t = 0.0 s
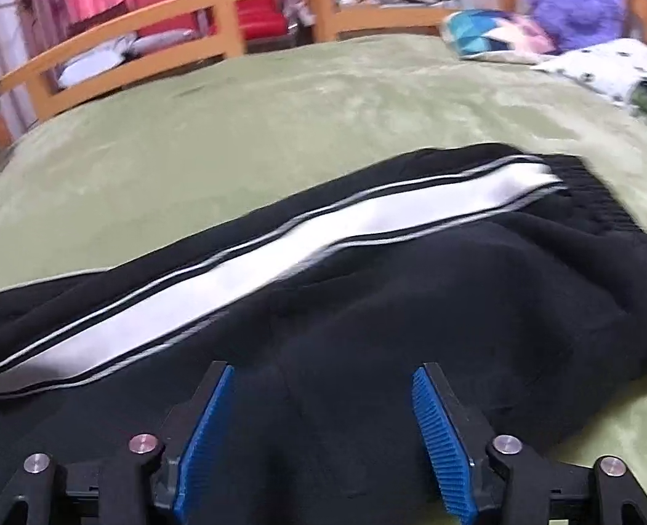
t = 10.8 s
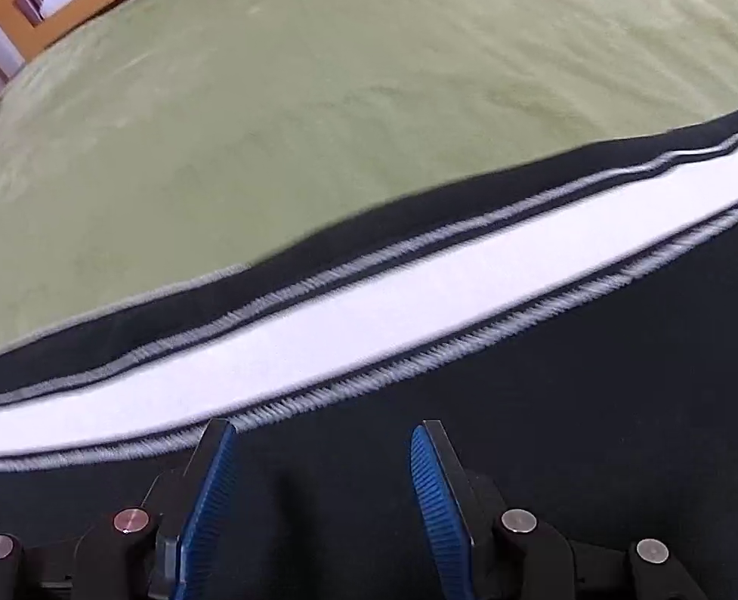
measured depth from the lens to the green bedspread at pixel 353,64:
0.341 metres
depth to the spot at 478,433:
0.143 metres
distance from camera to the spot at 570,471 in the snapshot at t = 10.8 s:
0.127 metres
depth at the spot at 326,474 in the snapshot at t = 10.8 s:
0.142 metres
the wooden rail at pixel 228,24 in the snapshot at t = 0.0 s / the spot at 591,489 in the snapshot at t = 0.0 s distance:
1.160 metres
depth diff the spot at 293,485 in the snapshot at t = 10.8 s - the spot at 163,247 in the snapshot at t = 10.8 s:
-0.136 metres
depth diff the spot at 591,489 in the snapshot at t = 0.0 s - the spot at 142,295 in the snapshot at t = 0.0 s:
-0.188 metres
